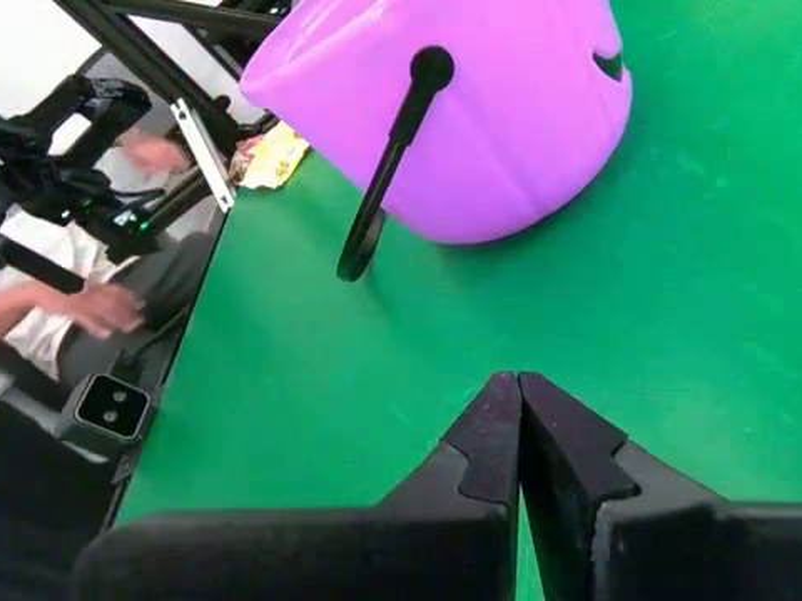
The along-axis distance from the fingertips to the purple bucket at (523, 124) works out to 14.9 cm.
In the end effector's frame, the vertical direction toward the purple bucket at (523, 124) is up.
